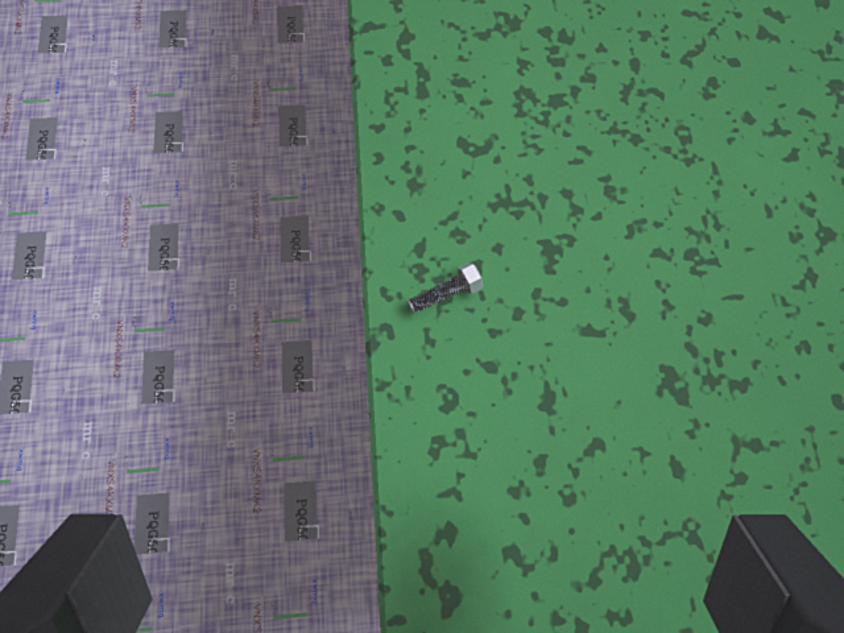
The distance separating the bolt from the fingertips is 10.4 centimeters.
Measured in the wrist cam image, point (x=545, y=247)'s vertical distance from the end effector's aim line is 1.5 centimeters up.
Compared with the jaws, point (x=716, y=81) is off to the right.
Along where the gripper points, the separation between its tips and point (x=545, y=247) is 12.2 centimeters.
With respect to the gripper tips, the lateral displacement of point (x=533, y=143) is 4.1 centimeters right.
Along the camera's viewing axis, point (x=716, y=81) is 21.5 centimeters out.
To line up with point (x=545, y=247), the gripper must shift right.
